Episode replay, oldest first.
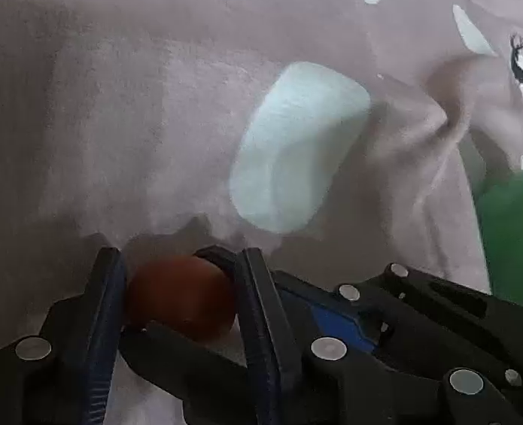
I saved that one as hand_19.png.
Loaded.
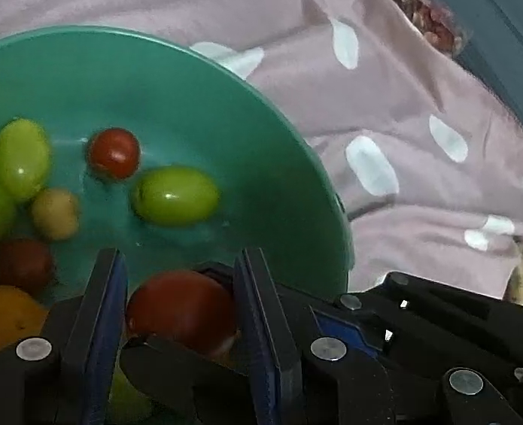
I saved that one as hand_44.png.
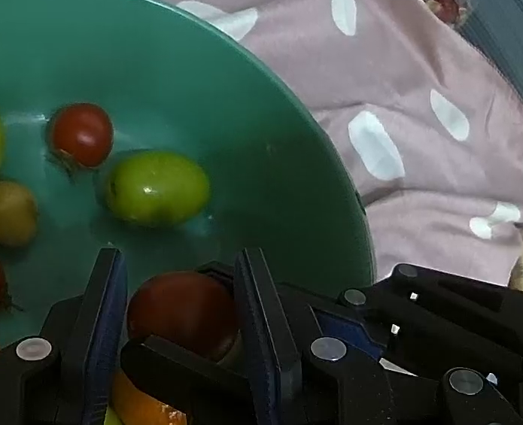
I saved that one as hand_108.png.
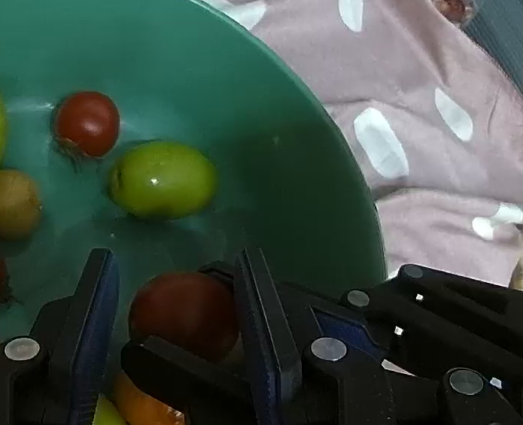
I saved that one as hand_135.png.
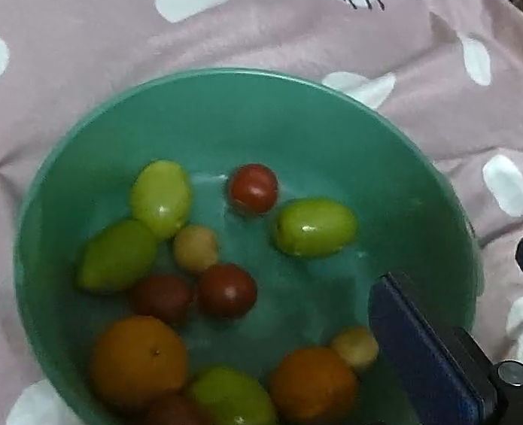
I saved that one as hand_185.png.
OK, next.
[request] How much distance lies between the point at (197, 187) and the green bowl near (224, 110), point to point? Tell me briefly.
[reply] Around 5.2 cm, point to point.
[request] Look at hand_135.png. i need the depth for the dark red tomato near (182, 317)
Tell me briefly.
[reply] It's about 11.2 cm away.
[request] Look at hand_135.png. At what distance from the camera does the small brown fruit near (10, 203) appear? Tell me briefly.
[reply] Somewhere near 15.8 cm.
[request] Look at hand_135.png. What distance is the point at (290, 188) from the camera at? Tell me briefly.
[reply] It's roughly 20.6 cm from the lens.
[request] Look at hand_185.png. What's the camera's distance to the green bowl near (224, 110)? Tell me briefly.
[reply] Around 25.8 cm.
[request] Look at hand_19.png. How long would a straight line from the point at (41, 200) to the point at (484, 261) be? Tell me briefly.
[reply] Around 21.1 cm.
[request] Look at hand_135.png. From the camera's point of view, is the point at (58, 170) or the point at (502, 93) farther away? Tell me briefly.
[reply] That would be the point at (502, 93).
